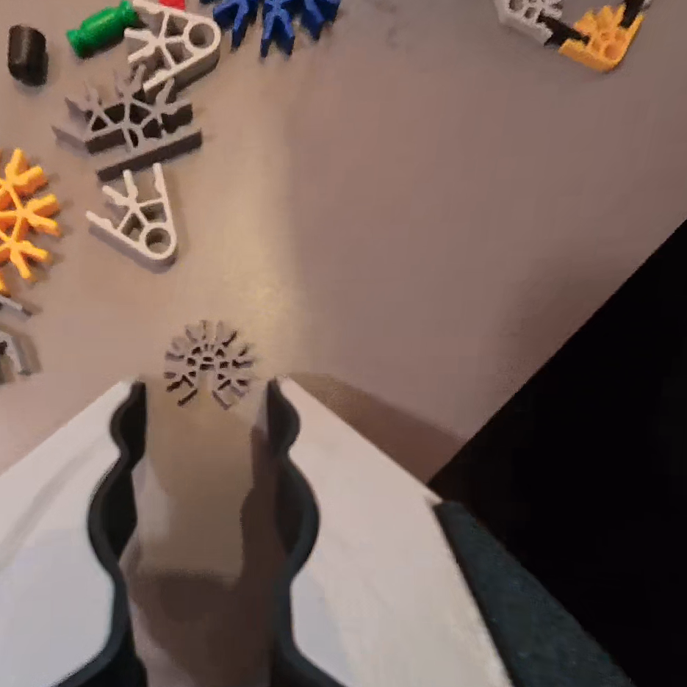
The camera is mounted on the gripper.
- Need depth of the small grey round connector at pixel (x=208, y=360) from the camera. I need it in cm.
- It's 15 cm away.
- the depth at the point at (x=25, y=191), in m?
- I'd say 0.15 m.
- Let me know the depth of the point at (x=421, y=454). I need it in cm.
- About 16 cm from the camera.
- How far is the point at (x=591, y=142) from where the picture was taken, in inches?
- The depth is 7 in.
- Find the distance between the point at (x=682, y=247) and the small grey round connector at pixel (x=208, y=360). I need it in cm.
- The distance is about 14 cm.
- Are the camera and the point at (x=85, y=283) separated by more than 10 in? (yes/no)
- No
